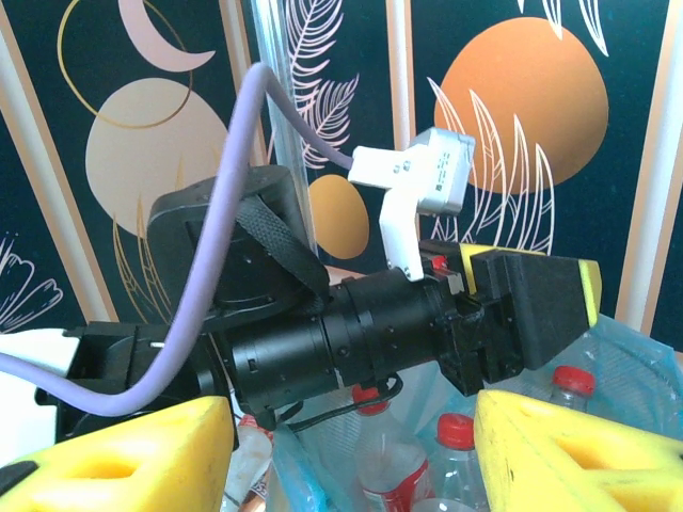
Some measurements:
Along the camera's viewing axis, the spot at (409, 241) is 0.22 meters out.
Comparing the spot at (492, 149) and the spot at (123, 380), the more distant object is the spot at (492, 149).
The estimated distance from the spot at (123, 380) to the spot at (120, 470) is 0.13 meters.
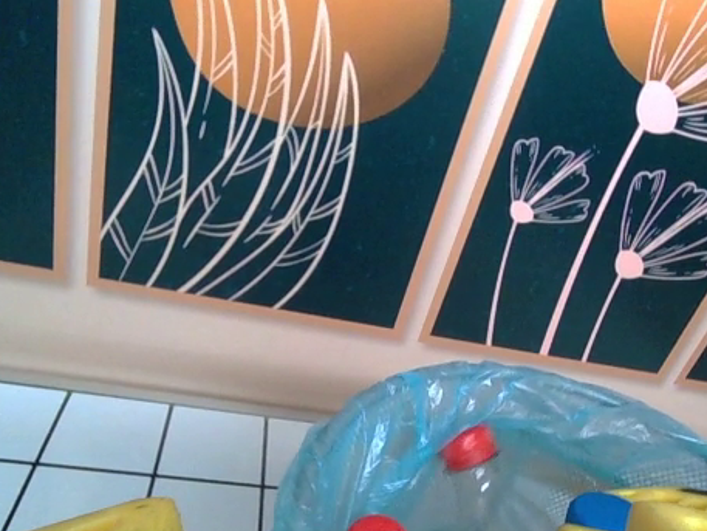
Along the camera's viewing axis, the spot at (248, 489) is 0.57 meters out.
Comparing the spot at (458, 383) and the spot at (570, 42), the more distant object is the spot at (570, 42).
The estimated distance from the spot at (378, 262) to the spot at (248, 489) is 0.26 meters.
